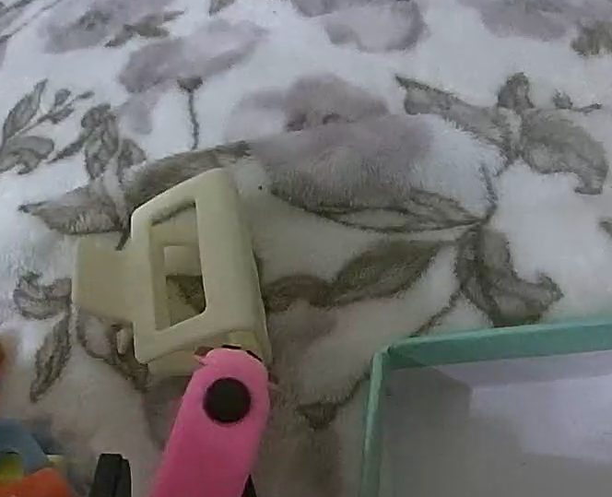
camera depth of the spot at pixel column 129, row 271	15.0 cm
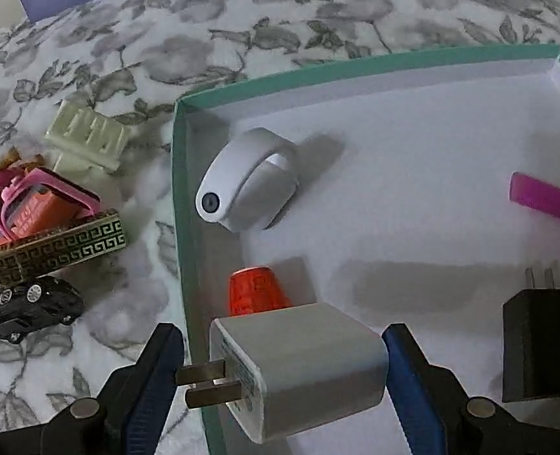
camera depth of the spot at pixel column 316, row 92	23.8 cm
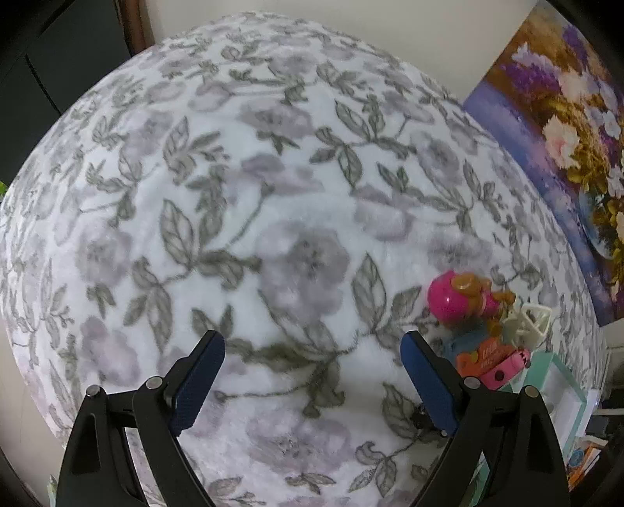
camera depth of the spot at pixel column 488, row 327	13.1 cm
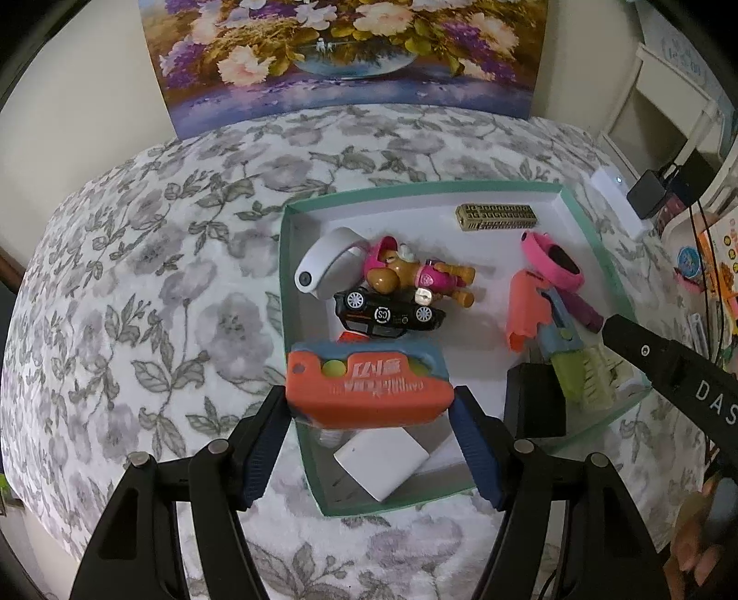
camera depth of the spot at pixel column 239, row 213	25.1 cm
